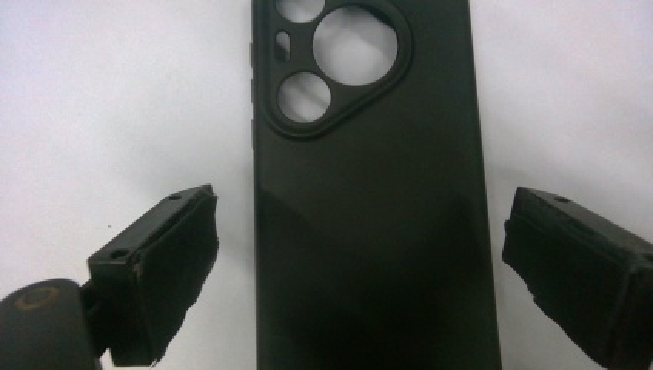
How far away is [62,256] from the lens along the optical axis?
4.60 inches

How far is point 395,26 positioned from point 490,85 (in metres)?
0.042

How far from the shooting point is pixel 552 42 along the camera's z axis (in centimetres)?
12.4

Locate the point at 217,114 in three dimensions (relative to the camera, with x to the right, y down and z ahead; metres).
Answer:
(-0.039, -0.025, 0.122)

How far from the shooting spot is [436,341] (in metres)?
0.104

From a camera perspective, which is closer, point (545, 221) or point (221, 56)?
point (545, 221)

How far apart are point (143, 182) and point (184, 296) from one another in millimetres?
62

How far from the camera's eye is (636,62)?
12.3 centimetres

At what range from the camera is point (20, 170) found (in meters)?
0.120

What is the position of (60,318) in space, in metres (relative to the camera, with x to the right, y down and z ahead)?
(-0.042, 0.021, 0.053)

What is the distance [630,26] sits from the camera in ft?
0.409

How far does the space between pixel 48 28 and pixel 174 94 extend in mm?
56

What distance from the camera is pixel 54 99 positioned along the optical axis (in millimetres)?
123

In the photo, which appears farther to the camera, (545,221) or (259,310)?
(259,310)

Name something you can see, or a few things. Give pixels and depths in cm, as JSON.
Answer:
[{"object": "case", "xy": [370, 232], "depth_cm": 10.7}]

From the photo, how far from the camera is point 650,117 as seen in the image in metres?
0.121

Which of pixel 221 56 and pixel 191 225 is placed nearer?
pixel 191 225

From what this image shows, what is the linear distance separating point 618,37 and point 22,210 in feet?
0.744
